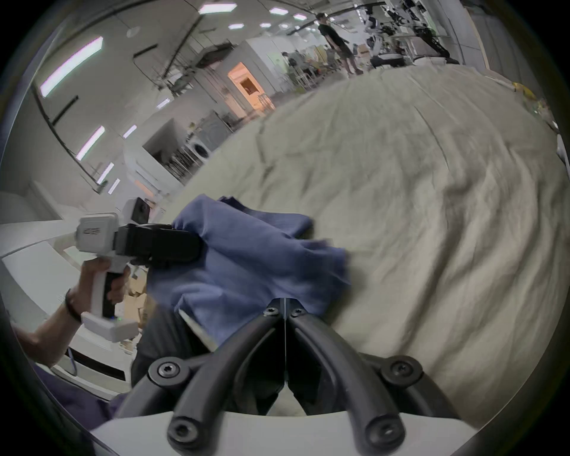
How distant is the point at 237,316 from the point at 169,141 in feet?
24.656

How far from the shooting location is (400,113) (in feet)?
0.766

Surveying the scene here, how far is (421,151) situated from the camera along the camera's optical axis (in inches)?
6.53

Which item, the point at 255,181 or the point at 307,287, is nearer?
the point at 307,287

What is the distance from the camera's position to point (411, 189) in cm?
15.2

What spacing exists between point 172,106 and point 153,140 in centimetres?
169.3

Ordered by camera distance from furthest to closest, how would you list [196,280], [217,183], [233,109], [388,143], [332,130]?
[233,109]
[217,183]
[332,130]
[388,143]
[196,280]

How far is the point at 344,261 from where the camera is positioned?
150 millimetres

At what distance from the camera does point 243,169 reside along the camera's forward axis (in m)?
0.461

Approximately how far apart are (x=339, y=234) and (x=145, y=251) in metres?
0.211

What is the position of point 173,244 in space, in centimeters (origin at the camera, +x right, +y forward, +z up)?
(-12.2, 15.8, -1.8)

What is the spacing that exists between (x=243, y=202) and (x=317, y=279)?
9.96 inches

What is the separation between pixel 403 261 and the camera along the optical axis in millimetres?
122

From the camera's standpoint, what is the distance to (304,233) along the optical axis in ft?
0.667

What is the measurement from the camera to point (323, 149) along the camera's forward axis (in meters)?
0.292

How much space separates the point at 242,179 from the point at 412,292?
418 millimetres

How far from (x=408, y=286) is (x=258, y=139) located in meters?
0.655

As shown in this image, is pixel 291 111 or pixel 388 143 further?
pixel 291 111

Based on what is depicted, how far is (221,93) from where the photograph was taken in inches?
218.83

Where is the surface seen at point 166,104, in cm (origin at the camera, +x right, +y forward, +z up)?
(-482.7, 447.6, 506.3)

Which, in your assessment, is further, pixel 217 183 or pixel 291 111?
pixel 291 111

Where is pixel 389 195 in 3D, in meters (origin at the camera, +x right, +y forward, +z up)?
(0.118, 0.165, 0.037)

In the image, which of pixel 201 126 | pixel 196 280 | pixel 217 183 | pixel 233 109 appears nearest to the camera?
pixel 196 280
